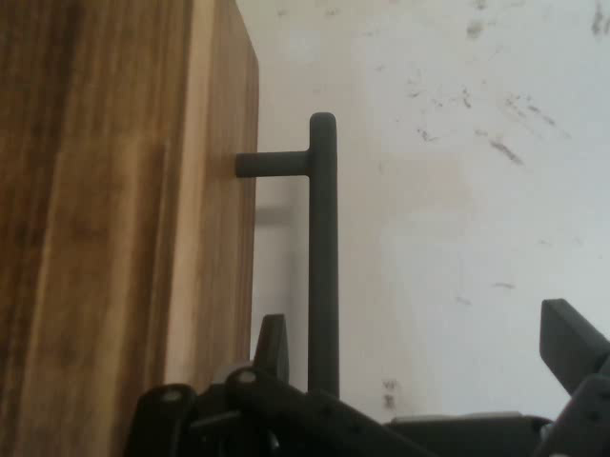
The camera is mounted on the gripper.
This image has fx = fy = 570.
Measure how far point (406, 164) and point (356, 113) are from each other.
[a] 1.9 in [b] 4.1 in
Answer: [a] 1.9 in
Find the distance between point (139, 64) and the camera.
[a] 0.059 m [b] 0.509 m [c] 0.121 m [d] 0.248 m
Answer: [d] 0.248 m
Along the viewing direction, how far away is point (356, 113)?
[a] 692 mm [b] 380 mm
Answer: [b] 380 mm
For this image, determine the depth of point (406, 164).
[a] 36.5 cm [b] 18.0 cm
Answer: [a] 36.5 cm
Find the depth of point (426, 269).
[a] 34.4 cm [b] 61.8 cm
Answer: [a] 34.4 cm
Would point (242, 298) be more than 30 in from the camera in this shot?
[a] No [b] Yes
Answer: [a] No
